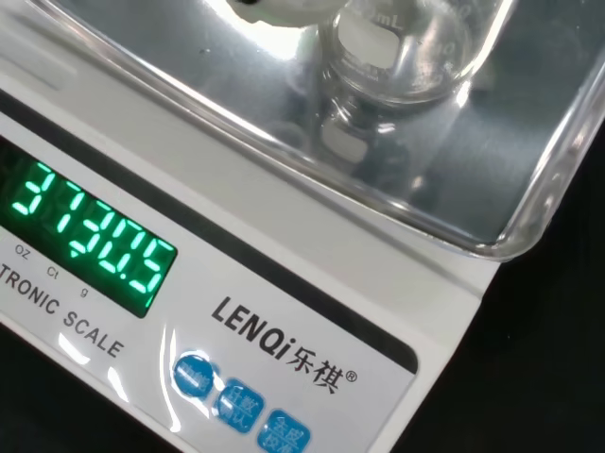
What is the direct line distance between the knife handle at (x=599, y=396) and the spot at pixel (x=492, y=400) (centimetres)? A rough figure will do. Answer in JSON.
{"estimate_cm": null}
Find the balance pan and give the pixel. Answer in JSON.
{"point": [444, 160]}
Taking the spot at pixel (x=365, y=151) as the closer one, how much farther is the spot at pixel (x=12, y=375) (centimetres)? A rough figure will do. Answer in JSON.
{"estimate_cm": 5}
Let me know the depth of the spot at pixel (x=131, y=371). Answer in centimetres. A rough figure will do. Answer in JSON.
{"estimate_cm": 18}
